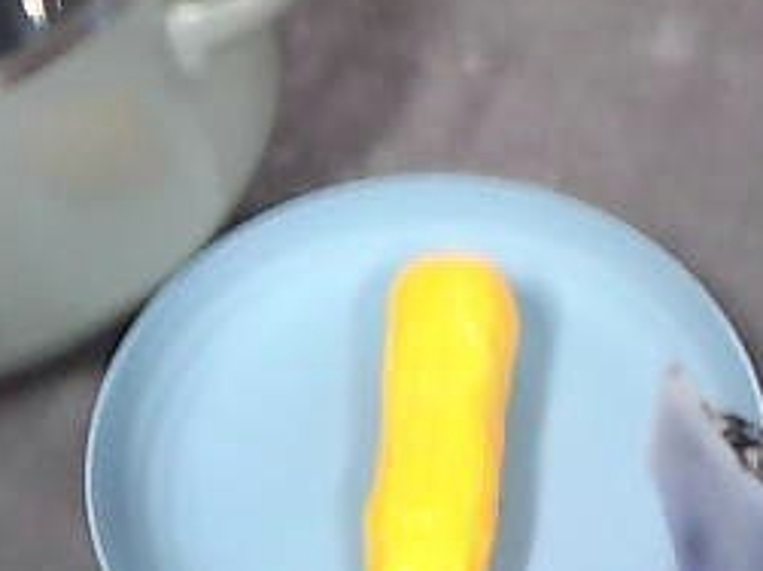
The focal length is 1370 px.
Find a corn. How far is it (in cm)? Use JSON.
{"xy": [451, 305], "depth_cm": 41.2}
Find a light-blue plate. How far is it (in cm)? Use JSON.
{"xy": [235, 426], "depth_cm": 43.8}
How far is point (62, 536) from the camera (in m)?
0.43
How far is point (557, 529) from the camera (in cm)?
39.5
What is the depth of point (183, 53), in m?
0.41
